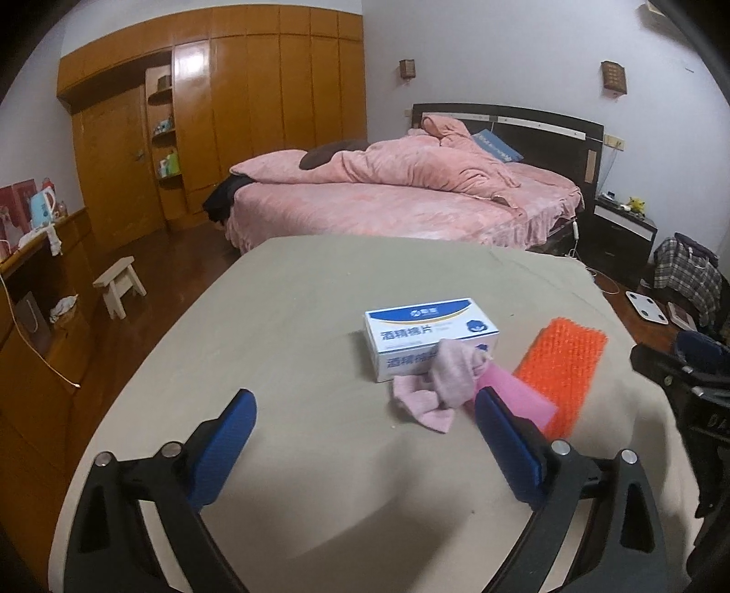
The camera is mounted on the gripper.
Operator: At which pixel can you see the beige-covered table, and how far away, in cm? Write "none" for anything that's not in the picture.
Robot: (297, 329), 27.8 cm
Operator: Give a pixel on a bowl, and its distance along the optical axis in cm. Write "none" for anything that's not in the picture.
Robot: none
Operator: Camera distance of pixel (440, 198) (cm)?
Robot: It's roughly 89.2 cm from the lens.
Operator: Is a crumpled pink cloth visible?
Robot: yes
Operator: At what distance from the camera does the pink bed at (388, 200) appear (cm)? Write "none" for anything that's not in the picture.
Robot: It's roughly 84.6 cm from the lens.
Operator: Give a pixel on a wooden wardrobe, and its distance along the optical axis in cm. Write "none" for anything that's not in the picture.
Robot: (227, 91), 190.8 cm
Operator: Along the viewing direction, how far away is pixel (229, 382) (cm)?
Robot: Its depth is about 22.0 cm.
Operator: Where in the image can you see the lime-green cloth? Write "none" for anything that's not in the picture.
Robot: none
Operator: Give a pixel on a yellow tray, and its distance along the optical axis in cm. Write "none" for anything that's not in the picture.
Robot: none
